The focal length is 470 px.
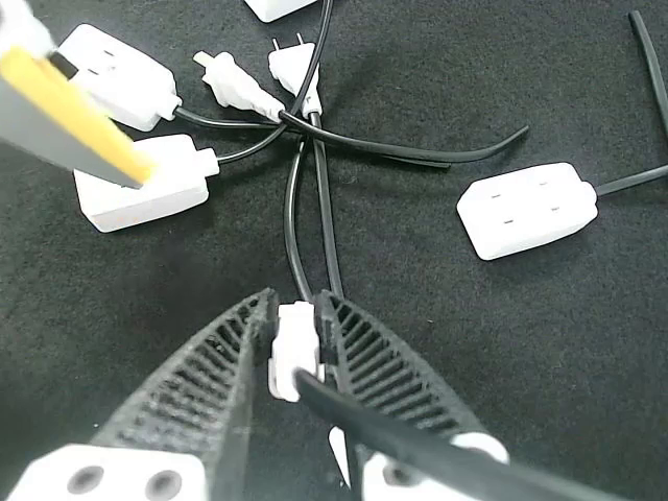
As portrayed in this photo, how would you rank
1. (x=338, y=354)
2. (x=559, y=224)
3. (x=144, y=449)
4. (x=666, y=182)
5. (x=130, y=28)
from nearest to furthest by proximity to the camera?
1. (x=144, y=449)
2. (x=338, y=354)
3. (x=559, y=224)
4. (x=666, y=182)
5. (x=130, y=28)

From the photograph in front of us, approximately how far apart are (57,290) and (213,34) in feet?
0.48

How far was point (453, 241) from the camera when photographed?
204 millimetres

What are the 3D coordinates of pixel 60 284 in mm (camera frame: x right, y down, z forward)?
(-112, 17, 199)

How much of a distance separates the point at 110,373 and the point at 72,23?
0.18 metres

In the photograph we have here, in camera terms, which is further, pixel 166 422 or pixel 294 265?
pixel 294 265

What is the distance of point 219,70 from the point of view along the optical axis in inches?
8.39

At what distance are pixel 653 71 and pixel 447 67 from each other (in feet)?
0.33

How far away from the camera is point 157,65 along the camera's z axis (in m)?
0.22

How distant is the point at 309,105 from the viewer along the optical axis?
0.21 meters

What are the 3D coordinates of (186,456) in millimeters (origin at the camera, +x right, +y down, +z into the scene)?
(-23, 35, 77)

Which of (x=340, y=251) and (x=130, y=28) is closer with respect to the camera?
(x=340, y=251)

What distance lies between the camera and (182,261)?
20.2 centimetres

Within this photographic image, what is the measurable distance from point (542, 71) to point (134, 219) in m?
0.20

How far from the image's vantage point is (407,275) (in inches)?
7.82

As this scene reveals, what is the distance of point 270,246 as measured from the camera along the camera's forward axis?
0.20 m

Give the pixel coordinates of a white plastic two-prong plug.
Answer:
[292, 360]

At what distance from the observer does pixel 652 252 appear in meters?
0.20
